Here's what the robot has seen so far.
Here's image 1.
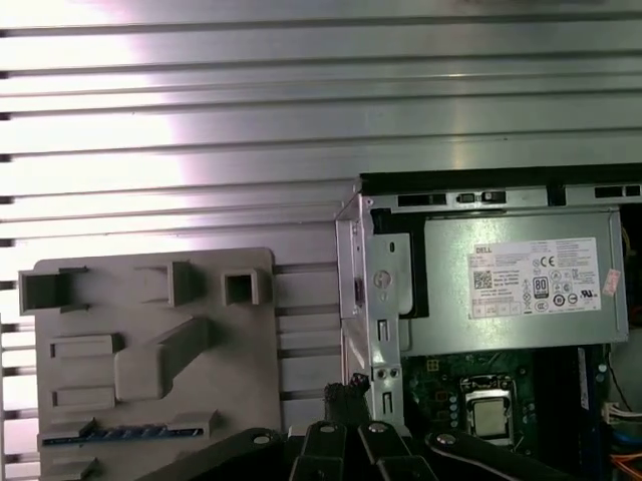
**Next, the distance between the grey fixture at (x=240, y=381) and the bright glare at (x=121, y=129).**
I'd say 26.1 cm.

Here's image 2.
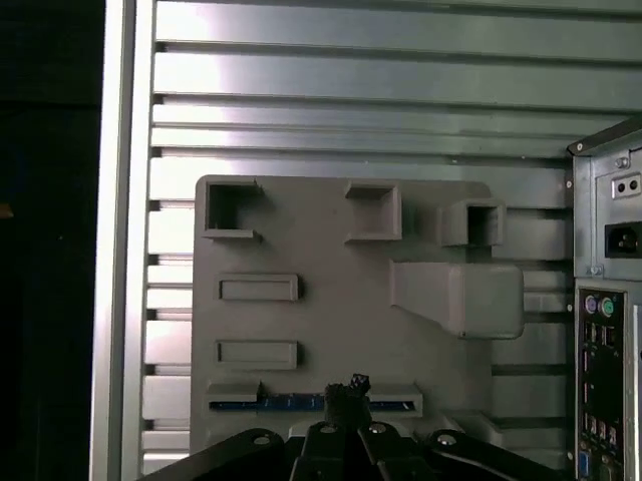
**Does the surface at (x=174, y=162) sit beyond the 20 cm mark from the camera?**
Yes

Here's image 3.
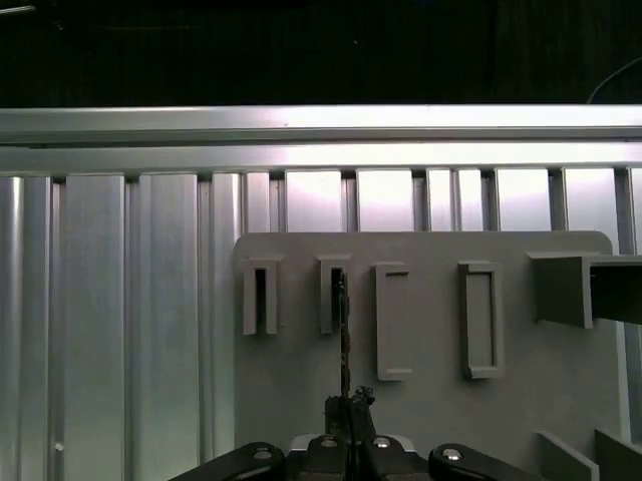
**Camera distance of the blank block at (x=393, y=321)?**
20.0 cm.

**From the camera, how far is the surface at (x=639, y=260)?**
Roughly 17.8 cm.

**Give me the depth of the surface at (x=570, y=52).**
About 105.8 cm.

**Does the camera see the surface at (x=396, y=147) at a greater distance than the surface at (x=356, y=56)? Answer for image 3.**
No

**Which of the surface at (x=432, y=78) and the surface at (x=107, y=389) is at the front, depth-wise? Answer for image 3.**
Looks like the surface at (x=107, y=389).

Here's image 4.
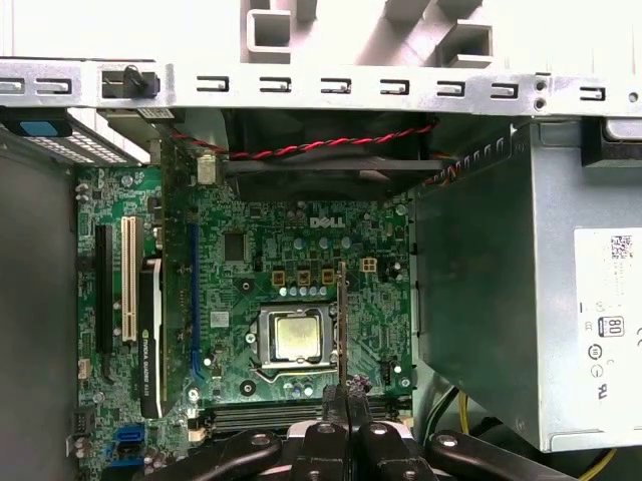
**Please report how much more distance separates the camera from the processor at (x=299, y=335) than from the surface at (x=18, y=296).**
The gap is 6.6 cm.

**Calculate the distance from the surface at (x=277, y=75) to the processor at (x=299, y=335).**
That's roughly 19.6 cm.

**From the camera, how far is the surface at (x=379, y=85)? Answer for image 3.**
Estimated at 101.3 cm.

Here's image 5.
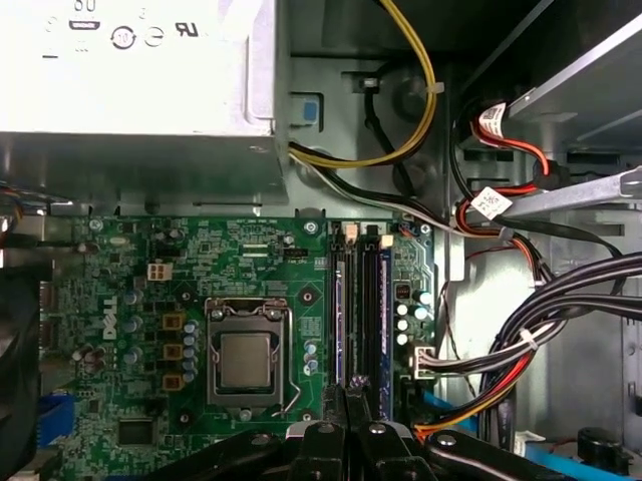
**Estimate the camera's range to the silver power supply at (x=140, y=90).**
That's 10.7 cm.

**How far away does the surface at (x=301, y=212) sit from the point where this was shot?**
Looks like 25.9 cm.

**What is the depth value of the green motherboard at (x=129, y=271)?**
Depth: 24.5 cm.

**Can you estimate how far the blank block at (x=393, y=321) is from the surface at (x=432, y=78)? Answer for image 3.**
The distance is about 98.1 cm.

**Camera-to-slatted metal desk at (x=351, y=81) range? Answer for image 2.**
It's roughly 29.8 cm from the lens.

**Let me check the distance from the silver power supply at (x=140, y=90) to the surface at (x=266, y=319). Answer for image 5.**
roughly 16.3 cm

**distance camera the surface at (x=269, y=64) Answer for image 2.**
That's 29.5 cm.

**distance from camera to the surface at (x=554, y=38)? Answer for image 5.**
About 16.3 cm.

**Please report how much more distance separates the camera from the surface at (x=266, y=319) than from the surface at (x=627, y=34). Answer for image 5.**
By about 11.7 cm.

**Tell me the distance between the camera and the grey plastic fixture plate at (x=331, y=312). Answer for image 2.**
I'd say 28.4 cm.

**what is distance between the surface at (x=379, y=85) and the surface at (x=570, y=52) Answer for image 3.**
Just about 53.5 cm.

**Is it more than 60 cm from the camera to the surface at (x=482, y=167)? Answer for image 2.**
No

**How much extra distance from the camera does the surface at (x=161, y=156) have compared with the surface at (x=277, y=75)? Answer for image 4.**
Depth difference is 8.1 cm.

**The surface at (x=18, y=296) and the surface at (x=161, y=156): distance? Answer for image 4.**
Approximately 11.5 cm.

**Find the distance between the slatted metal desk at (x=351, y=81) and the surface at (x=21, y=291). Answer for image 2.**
approx 111.5 cm

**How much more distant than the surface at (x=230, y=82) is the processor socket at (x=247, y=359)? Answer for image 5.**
The gap is 13.2 cm.

